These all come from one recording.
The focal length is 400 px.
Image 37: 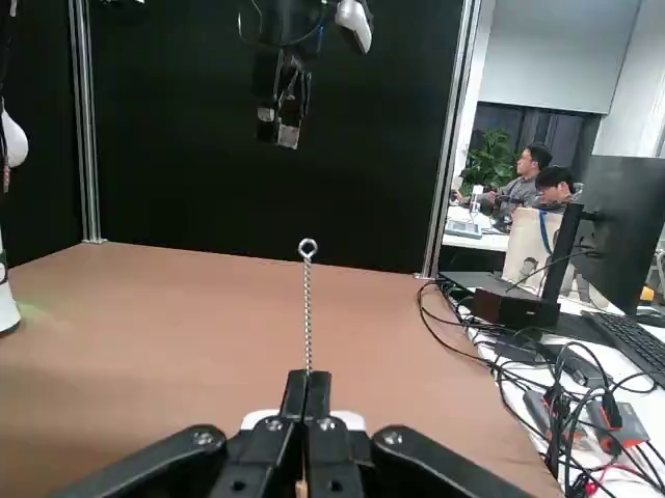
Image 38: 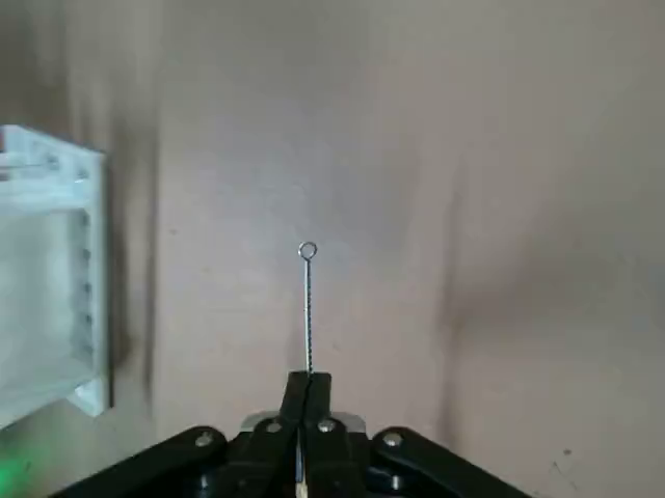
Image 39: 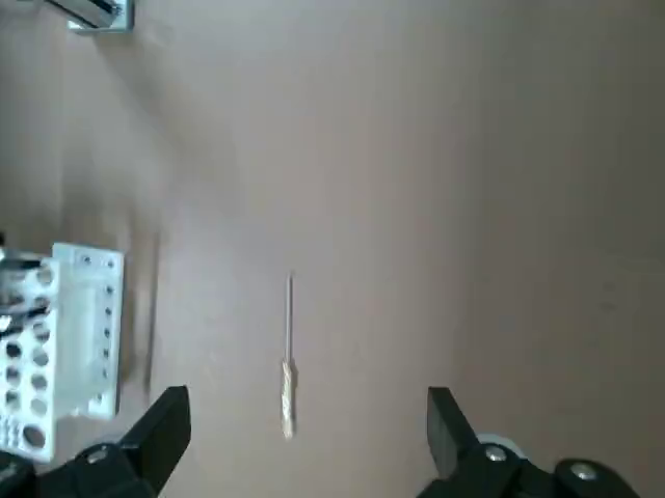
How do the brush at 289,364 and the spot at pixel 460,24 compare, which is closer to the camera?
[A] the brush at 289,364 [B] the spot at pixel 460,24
B
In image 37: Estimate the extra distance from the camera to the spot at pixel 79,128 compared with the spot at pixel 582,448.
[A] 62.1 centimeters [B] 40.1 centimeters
A
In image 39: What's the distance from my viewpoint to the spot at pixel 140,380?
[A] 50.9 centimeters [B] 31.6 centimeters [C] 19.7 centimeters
A
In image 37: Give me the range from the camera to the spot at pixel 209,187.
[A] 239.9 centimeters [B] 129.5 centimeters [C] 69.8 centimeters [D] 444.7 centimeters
B
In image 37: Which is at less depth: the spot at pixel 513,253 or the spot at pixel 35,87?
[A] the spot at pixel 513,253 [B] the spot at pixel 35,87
B
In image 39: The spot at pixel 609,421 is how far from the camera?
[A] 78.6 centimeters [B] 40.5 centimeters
B
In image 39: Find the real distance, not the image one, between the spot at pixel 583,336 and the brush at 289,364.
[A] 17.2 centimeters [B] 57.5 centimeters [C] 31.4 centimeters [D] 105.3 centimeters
C
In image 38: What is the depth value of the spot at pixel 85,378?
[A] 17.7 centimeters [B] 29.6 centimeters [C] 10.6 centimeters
B
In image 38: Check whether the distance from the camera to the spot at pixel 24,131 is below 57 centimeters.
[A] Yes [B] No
A
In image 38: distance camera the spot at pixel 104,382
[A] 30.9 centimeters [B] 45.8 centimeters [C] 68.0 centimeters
A
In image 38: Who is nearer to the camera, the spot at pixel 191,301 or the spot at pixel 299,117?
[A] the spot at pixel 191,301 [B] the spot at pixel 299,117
B
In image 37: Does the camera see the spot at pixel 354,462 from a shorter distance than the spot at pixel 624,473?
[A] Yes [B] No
A
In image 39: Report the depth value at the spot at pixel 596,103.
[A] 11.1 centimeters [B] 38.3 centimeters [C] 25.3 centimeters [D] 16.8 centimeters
B
